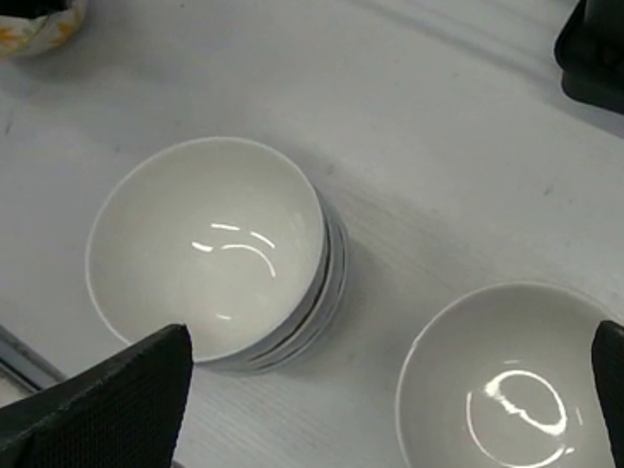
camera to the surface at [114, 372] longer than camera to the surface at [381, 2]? no
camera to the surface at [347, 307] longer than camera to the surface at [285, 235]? yes
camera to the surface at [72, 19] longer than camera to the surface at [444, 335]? yes
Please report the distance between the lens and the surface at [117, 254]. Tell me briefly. Estimated at 0.349 metres.
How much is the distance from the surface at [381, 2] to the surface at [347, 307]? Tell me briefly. Best guess: 0.219 metres.
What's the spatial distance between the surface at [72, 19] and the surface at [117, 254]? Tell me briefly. Around 0.249 metres.
